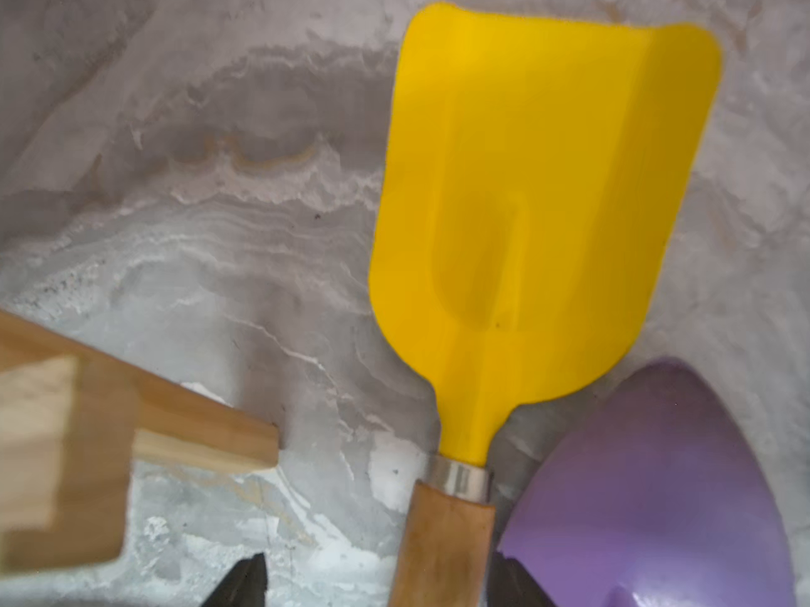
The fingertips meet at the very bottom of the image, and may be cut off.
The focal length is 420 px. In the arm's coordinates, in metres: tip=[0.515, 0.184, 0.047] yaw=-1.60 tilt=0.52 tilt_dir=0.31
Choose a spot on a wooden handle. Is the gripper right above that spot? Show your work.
Wooden handle: at (429, 596)
Where the gripper would land: (393, 552)
Error right in the image ≈ 0.009 m
Error up in the image ≈ -0.007 m
Image right, in the arm's axes = (cos(yaw), sin(yaw)) = (cos(-1.60), sin(-1.60)) = (-0.029, -1.000)
Image up, in the arm's axes = (-sin(yaw), cos(yaw)) = (1.000, -0.029)
Move = error right · image right + error up · image up = 0.009 · (-0.029, -1.000) + (-0.007) · (1.000, -0.029) = (-0.007, -0.009) m
New position = tip + move = (0.515, 0.184) + (-0.007, -0.009) = (0.508, 0.175) m
Length of the move = √((-0.007)² + (-0.009)²) = 0.011 m
Lined up (within 0.02 m)? 0.011 < 0.02, so yes
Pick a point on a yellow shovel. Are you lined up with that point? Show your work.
Yellow shovel: at (533, 218)
Where the gripper would land: (393, 552)
Error right in the image ≈ 0.036 m
Error up in the image ≈ 0.081 m
Image right, in the arm's axes = (cos(yaw), sin(yaw)) = (cos(-1.60), sin(-1.60)) = (-0.029, -1.000)
Image up, in the arm's axes = (-sin(yaw), cos(yaw)) = (1.000, -0.029)
Move = error right · image right + error up · image up = 0.036 · (-0.029, -1.000) + 0.081 · (1.000, -0.029) = (0.080, -0.038) m
New position = tip + move = (0.515, 0.184) + (0.080, -0.038) = (0.595, 0.146) m
Length of the move = √(0.080² + (-0.038)²) = 0.089 m
Lined up (within 0.02 m)? 0.089 ≥ 0.02, so no
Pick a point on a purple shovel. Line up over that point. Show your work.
Purple shovel: at (650, 523)
Where the gripper would land: (393, 552)
Error right in the image ≈ 0.063 m
Error up in the image ≈ 0.010 m
Image right, in the arm's axes = (cos(yaw), sin(yaw)) = (cos(-1.60), sin(-1.60)) = (-0.029, -1.000)
Image up, in the arm's axes = (-sin(yaw), cos(yaw)) = (1.000, -0.029)
Move = error right · image right + error up · image up = 0.063 · (-0.029, -1.000) + 0.010 · (1.000, -0.029) = (0.008, -0.063) m
New position = tip + move = (0.515, 0.184) + (0.008, -0.063) = (0.523, 0.121) m
Length of the move = √(0.008² + (-0.063)²) = 0.064 m
Lined up before the move (within 0.02 m)? 0.064 ≥ 0.02, so no
